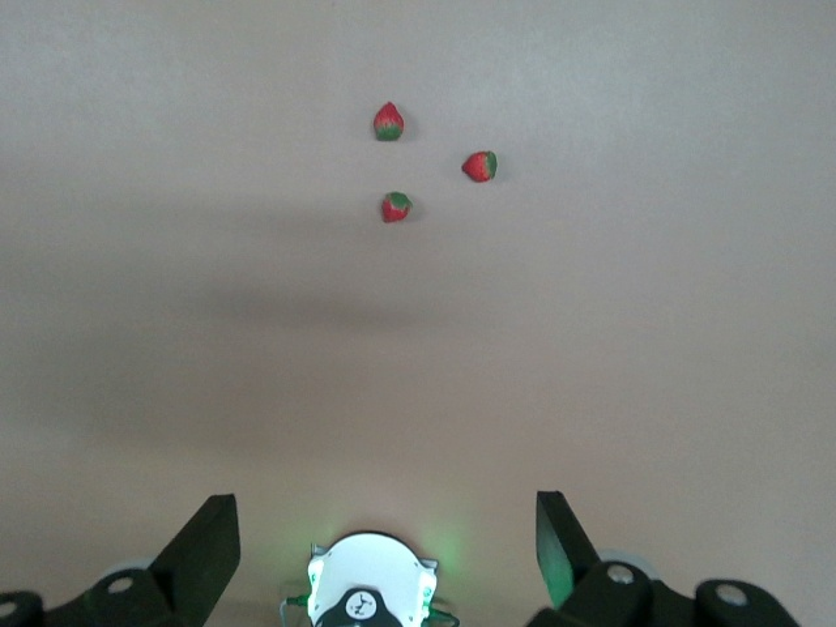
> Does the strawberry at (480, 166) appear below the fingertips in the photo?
no
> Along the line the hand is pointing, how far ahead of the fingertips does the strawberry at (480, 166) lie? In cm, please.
39.8
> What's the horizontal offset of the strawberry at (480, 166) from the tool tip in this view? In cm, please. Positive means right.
7.7
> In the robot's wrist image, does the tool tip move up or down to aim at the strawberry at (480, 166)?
up
